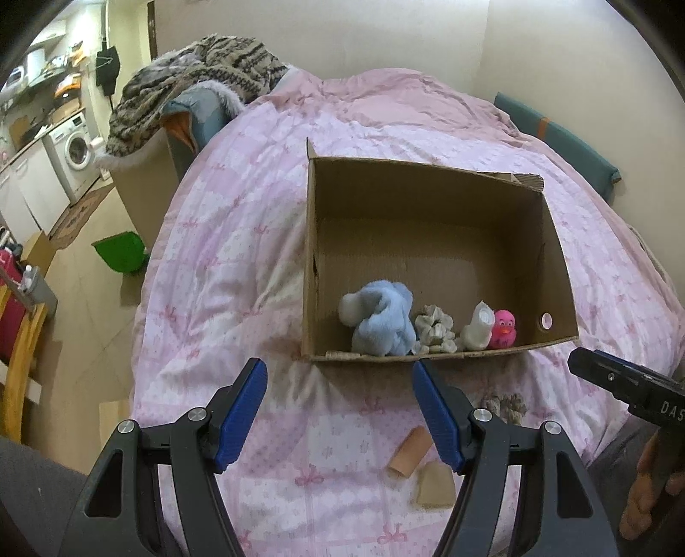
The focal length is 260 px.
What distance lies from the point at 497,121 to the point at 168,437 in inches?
60.74

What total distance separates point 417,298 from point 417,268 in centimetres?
3.9

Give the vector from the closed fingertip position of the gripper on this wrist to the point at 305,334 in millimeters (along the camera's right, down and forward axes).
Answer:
(-23, -4, 53)

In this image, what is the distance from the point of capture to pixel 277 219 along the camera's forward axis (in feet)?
1.250

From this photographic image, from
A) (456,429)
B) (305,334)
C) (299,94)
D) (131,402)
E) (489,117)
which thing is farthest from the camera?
(489,117)

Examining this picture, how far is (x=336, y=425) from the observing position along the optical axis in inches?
8.71

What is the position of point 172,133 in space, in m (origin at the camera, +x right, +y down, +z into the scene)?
(-0.321, -0.303, 0.364)

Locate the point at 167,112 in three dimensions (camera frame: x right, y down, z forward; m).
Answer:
(-0.309, -0.321, 0.315)

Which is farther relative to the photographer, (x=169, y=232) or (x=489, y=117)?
(x=489, y=117)

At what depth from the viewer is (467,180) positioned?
0.244 meters

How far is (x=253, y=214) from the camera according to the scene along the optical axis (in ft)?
1.245

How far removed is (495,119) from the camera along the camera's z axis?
3.167 ft

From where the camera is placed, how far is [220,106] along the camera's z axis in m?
0.474

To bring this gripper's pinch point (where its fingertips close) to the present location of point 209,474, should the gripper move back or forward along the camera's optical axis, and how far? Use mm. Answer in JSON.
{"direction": "back", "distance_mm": 79}

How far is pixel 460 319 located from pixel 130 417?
1.280 feet

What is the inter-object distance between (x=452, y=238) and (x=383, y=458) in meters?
0.278

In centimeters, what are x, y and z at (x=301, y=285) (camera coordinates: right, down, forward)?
(-4.6, -0.7, 31.5)

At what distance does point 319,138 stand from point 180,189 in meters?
0.398

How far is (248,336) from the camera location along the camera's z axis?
261mm

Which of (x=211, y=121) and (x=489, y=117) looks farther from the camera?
(x=489, y=117)

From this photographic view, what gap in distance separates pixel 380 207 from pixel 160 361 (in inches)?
12.67

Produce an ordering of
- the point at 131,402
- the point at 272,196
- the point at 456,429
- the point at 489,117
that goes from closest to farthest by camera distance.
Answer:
the point at 456,429 < the point at 131,402 < the point at 272,196 < the point at 489,117

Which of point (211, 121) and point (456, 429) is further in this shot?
point (211, 121)

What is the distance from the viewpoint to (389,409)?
23.4cm

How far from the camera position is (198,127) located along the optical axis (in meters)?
0.385

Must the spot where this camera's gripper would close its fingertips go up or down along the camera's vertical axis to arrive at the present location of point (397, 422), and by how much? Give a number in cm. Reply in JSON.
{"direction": "down", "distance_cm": 9.1}

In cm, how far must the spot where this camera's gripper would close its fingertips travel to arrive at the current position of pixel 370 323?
8.0
